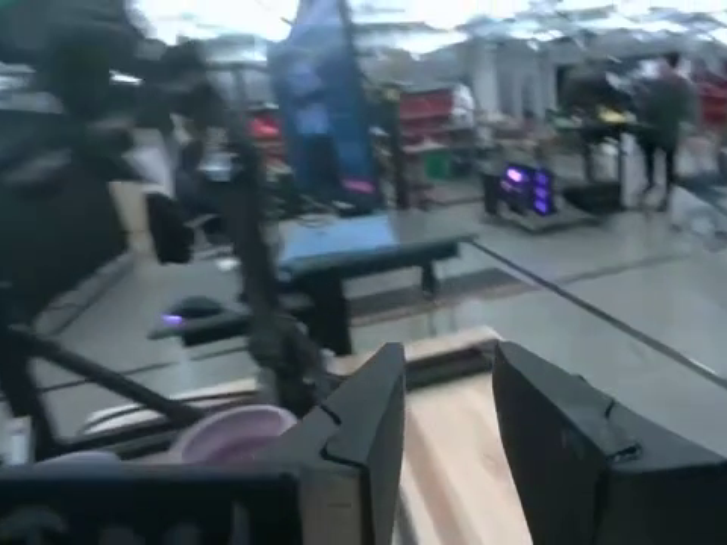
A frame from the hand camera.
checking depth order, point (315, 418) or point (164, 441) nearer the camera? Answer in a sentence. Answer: Between point (315, 418) and point (164, 441), the lens is nearest to point (315, 418).
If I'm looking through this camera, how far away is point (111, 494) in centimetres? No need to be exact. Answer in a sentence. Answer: The camera is separated from point (111, 494) by 4 cm.
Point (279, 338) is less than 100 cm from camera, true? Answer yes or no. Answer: Yes
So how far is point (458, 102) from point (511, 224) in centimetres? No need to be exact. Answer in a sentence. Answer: The distance separating point (458, 102) and point (511, 224) is roughly 143 cm.
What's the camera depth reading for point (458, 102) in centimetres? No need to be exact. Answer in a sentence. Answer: The camera depth at point (458, 102) is 518 cm.
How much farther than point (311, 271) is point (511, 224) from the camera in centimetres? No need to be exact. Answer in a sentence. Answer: How much farther point (511, 224) is than point (311, 271) from the camera: 390 cm.
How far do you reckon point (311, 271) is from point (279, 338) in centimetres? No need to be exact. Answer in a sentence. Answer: Between point (311, 271) and point (279, 338), the distance is 40 cm.
